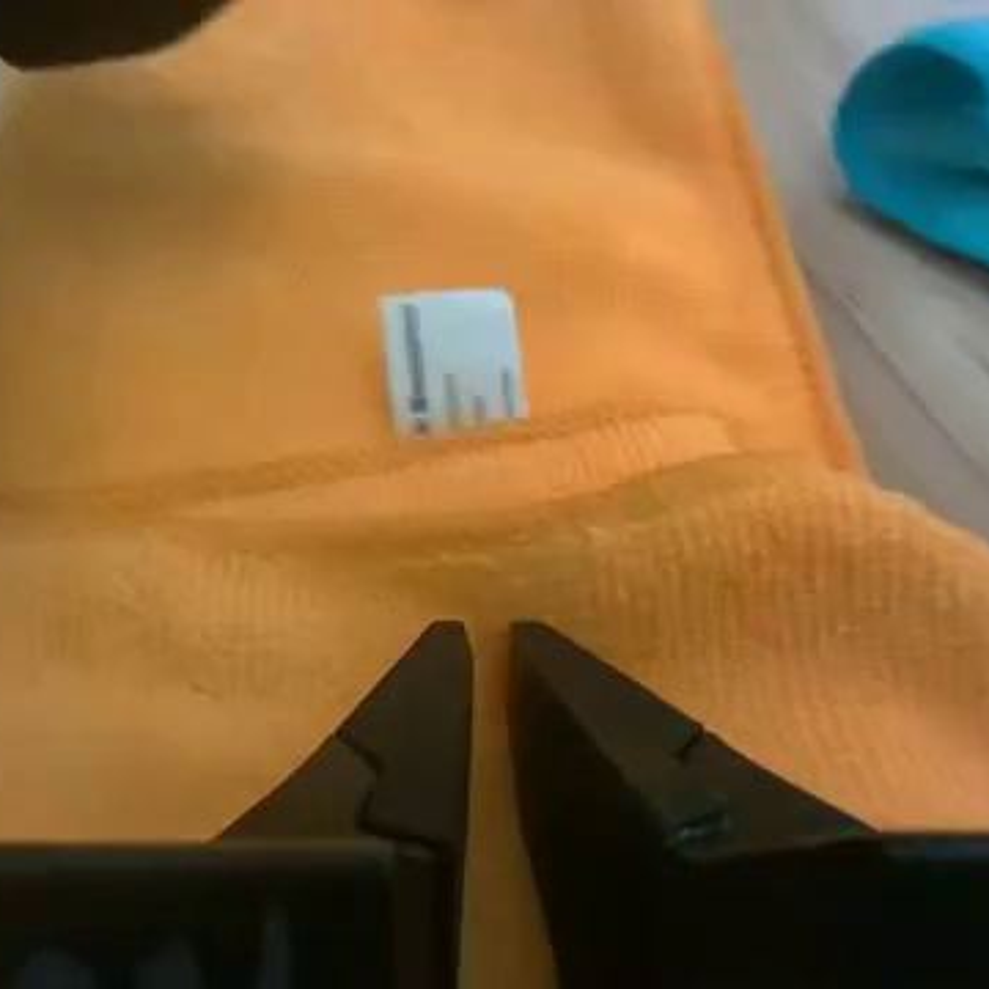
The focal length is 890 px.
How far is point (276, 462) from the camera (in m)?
0.130
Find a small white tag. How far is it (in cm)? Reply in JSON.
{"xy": [454, 358], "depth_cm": 13.3}
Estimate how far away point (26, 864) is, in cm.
3.5
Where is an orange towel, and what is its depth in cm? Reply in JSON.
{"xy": [342, 190], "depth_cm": 15.9}
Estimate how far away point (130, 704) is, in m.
0.108
